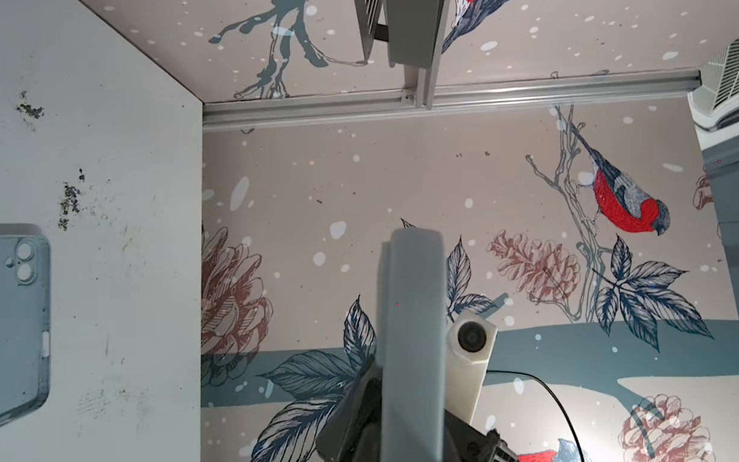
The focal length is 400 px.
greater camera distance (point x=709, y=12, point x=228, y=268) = Point x=228, y=268
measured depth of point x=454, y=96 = 756 mm
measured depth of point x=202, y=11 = 539 mm
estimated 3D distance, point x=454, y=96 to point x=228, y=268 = 527 mm
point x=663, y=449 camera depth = 667 mm
